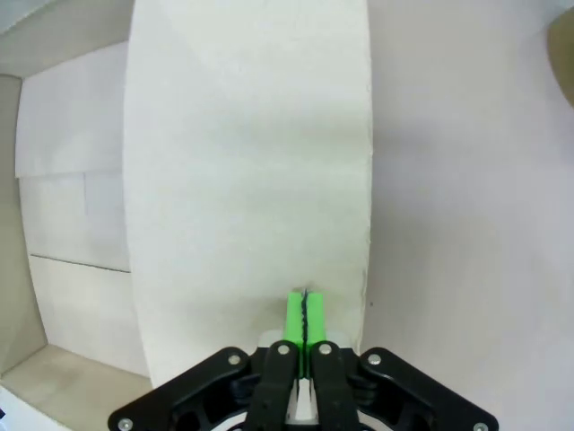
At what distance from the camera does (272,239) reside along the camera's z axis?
145mm

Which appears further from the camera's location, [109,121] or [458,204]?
[109,121]

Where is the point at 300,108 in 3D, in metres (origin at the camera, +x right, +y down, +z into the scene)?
(0.005, -0.051, 0.134)

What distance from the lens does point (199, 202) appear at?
145 millimetres

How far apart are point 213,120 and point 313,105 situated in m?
0.05

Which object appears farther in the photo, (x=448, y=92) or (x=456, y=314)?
(x=456, y=314)

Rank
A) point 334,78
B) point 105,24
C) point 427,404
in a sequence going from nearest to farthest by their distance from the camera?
point 427,404, point 334,78, point 105,24

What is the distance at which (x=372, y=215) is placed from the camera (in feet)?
0.78

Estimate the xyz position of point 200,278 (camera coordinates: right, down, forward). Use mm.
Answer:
(-42, 26, 151)

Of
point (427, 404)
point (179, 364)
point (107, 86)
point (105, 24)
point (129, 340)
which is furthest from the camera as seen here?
point (129, 340)

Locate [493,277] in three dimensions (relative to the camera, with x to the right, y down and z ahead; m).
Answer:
(0.174, 0.044, 0.230)

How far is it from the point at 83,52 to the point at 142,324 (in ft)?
0.89

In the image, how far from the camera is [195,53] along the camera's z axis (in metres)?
0.13

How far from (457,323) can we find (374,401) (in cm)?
19.0

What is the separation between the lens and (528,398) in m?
0.24

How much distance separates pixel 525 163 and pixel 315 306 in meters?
0.22

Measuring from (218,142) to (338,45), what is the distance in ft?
0.23

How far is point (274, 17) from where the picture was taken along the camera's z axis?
4.97 inches

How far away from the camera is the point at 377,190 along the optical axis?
0.769 ft

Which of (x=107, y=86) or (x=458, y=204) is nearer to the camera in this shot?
(x=458, y=204)

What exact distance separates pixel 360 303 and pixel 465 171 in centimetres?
14.9

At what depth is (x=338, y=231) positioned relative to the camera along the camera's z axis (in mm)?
142

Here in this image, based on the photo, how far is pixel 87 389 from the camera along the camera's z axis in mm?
263
